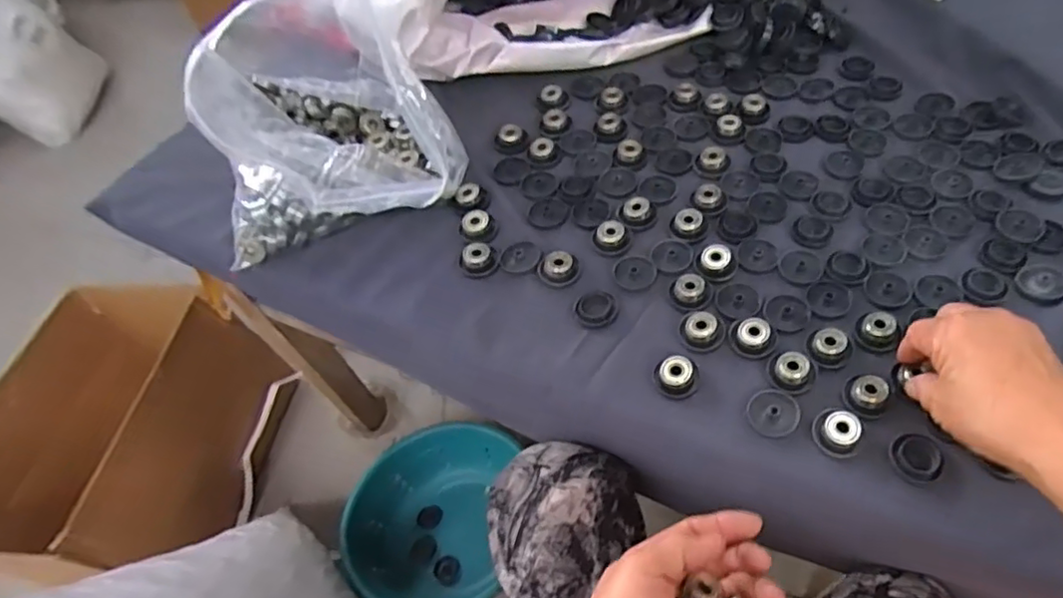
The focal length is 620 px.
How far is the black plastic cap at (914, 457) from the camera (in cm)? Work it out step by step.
Edge pixels: (892, 457), (943, 457)
Physical size ≈ 3.2 cm
Size in the image = 943 - 892 = 51 px
Distance = focal length × physical size / size in the image = 620 × 3.2 / 51 = 38.9 cm
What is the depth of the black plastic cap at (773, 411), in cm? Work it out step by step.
Edge pixels: (746, 414), (800, 414)
Physical size ≈ 3.6 cm
Size in the image = 800 - 746 = 54 px
Distance = focal length × physical size / size in the image = 620 × 3.6 / 54 = 41.3 cm
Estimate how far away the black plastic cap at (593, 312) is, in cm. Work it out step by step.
Edge pixels: (574, 309), (617, 309)
Physical size ≈ 3.3 cm
Size in the image = 617 - 574 = 43 px
Distance = focal length × physical size / size in the image = 620 × 3.3 / 43 = 47.6 cm
